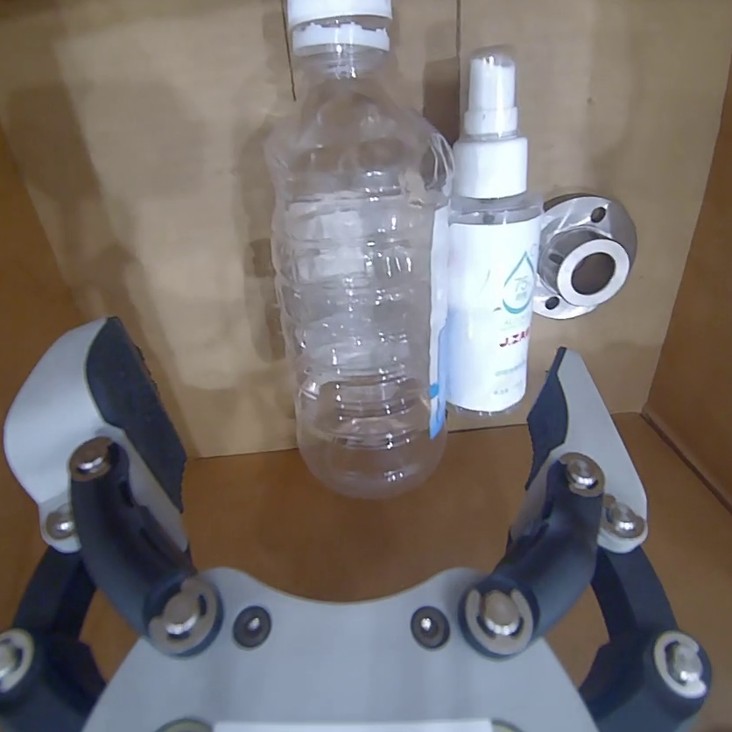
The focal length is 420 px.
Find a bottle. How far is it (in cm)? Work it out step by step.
Location: (496, 216)
Edges: (485, 414), (504, 49)
Size in the image = √((504 - 485)² + (414 - 49)²) = 365 px
True size ≈ 12.6 cm
Depth = focal length · true size / size in the image = 420 · 12.6 / 365 = 14.5 cm
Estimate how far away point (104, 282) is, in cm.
19.2
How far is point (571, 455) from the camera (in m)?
0.09
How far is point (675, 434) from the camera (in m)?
0.20
